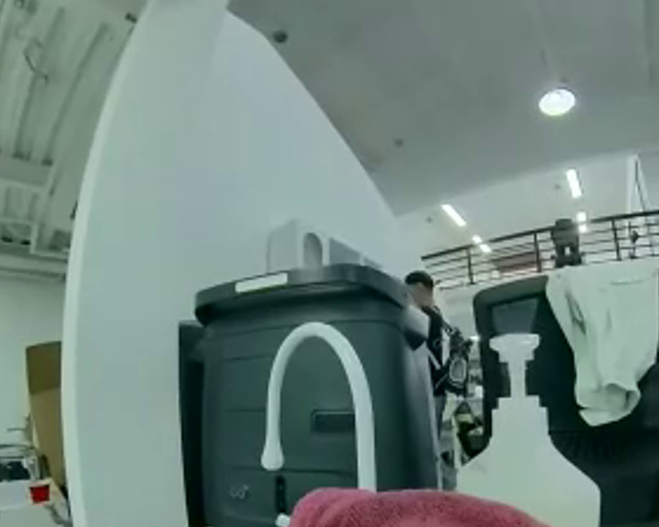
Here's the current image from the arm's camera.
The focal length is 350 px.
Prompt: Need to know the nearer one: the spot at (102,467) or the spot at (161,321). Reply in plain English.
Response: the spot at (102,467)

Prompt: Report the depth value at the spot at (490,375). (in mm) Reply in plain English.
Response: The depth is 725 mm.

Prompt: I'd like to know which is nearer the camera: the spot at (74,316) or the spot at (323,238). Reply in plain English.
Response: The spot at (74,316) is closest.

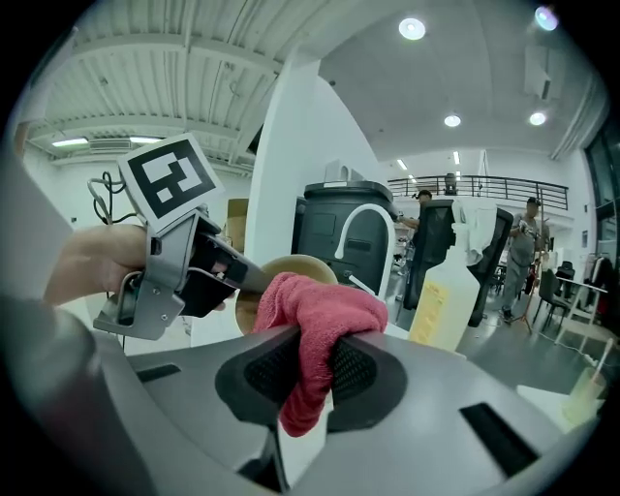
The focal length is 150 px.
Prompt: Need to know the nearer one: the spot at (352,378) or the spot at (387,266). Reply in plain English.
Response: the spot at (352,378)

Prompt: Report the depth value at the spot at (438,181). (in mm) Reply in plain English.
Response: The depth is 4037 mm.

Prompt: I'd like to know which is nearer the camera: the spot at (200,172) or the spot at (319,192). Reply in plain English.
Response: The spot at (200,172) is closest.

